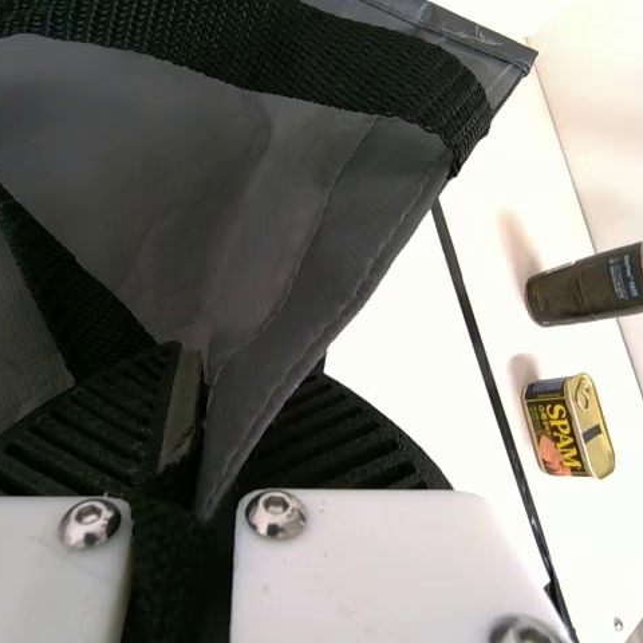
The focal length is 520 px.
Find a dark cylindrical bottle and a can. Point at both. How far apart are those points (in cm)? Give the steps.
Dark cylindrical bottle: pixel (628, 280), depth ≈ 47.5 cm
Can: pixel (568, 432), depth ≈ 48.7 cm
Difference in the image plane ≈ 15.0 cm
Depth difference = 48.7 - 47.5 = 1.2 cm
Total distance = sqrt(difference in the image plane^2 + depth difference^2) = sqrt(15.0^2 + 1.2^2) = 15.0 cm
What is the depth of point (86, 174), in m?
0.210
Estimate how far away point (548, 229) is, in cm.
62.1
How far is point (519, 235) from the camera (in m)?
0.583
